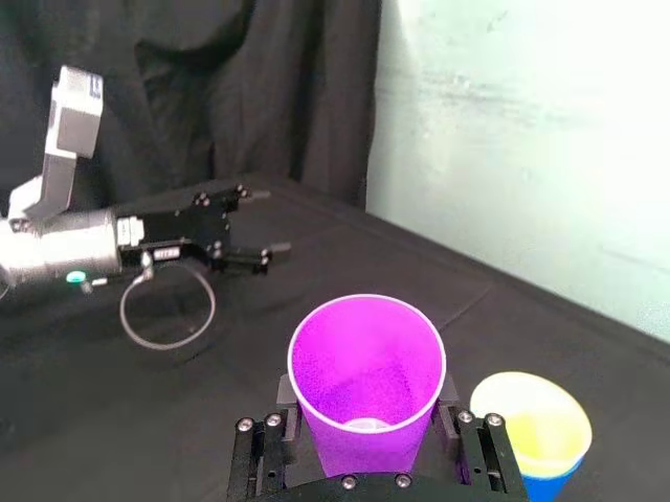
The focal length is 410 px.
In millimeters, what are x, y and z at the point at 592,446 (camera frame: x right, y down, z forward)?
(200, 149, 322)

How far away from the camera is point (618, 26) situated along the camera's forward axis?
0.574 m

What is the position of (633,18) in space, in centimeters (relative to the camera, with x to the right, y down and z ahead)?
(40.2, -32.7, 55.8)

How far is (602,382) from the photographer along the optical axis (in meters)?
0.377

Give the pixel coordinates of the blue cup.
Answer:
(544, 489)

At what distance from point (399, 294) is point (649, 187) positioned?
0.427 metres

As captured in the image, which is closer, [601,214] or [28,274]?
[28,274]

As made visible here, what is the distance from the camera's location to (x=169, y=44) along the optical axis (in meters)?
0.694

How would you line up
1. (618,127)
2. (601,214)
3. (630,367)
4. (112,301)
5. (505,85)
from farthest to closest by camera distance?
(505,85) > (601,214) > (618,127) > (112,301) > (630,367)

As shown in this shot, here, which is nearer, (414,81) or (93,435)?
(93,435)

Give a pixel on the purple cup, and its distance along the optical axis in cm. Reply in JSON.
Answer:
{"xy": [365, 381], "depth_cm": 20.0}

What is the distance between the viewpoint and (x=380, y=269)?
0.551 m

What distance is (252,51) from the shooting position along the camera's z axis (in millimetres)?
779

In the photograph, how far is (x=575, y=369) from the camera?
0.392 m

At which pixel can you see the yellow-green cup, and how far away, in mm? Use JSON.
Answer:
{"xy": [531, 430], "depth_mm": 241}

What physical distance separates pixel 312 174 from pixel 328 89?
0.190 meters

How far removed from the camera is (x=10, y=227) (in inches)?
12.39

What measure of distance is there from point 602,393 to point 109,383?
1.478 feet

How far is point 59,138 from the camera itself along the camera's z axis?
0.265 meters

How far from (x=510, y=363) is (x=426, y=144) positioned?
1.987ft
